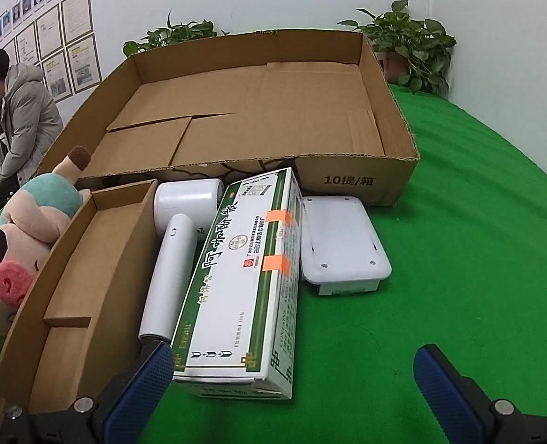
Report the depth value at pixel (460, 163). Give it in inches. No need to be exact. 15 inches.
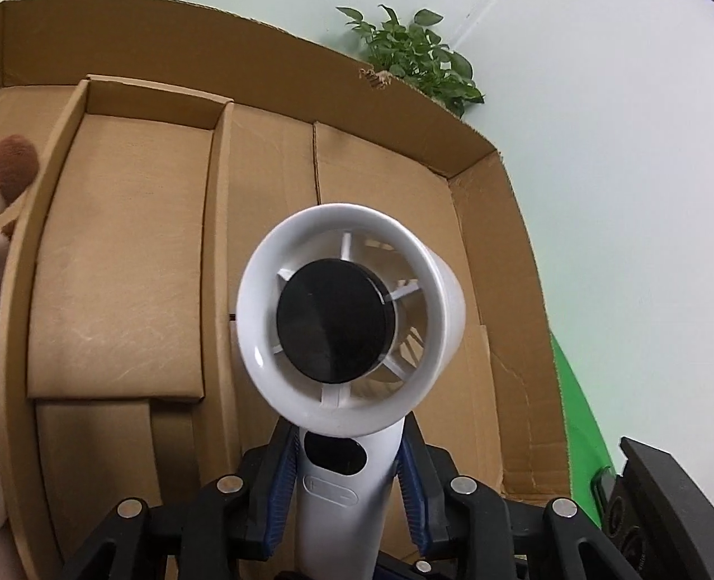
Report the depth value at pixel (507, 269). Give it in inches. No need to be exact. 12 inches.
